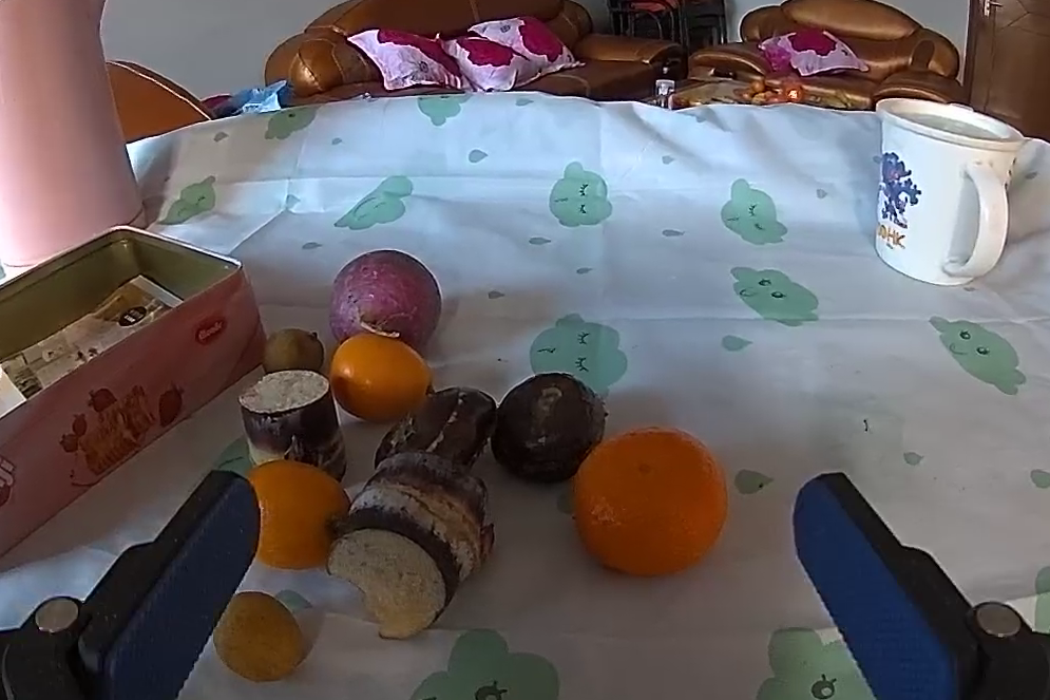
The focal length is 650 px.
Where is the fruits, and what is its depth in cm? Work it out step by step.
Pixel: (476, 430)
Endpoints: (395, 425), (492, 430)
Span in the image = √((492 - 395)² + (430 - 425)²) = 97 px
Physical span ≈ 3.2 cm
Distance = focal length × physical span / span in the image = 650 × 3.2 / 97 = 21.4 cm
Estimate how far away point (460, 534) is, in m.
0.173
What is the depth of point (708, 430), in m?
0.243
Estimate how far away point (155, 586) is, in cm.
7.2
